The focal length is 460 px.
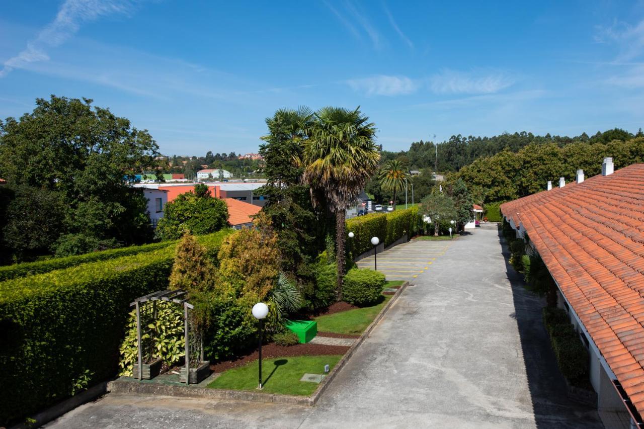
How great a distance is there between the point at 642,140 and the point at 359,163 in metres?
63.6

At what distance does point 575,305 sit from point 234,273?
9.55m

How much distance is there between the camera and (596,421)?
9516mm

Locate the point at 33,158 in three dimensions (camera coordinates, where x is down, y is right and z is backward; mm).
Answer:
(-3206, -16416, -26016)

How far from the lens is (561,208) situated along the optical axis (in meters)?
17.8

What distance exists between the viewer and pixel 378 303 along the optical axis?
794 inches

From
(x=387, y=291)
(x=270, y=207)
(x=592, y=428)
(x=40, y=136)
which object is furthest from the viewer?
(x=40, y=136)

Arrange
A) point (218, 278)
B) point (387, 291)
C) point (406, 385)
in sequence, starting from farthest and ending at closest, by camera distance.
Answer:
point (387, 291) → point (218, 278) → point (406, 385)

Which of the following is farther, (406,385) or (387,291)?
(387,291)

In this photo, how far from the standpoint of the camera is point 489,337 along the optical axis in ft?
51.0

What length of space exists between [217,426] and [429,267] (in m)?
22.1

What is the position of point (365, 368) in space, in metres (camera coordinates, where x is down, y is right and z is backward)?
(4.36, 1.22, -12.94)

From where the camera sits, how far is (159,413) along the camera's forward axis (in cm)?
1035

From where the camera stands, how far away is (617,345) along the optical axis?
569 cm

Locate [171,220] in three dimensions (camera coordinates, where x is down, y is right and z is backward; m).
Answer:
(0.35, -9.53, -29.02)

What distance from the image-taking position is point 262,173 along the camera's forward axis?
1789 cm

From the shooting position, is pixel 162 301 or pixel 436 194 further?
pixel 436 194

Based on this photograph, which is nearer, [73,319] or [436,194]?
[73,319]

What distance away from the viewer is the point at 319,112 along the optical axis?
19453 mm

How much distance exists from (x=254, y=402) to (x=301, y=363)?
244 cm

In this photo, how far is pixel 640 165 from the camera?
797 inches

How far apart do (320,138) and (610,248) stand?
11.5 m

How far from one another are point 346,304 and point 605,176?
15067 millimetres
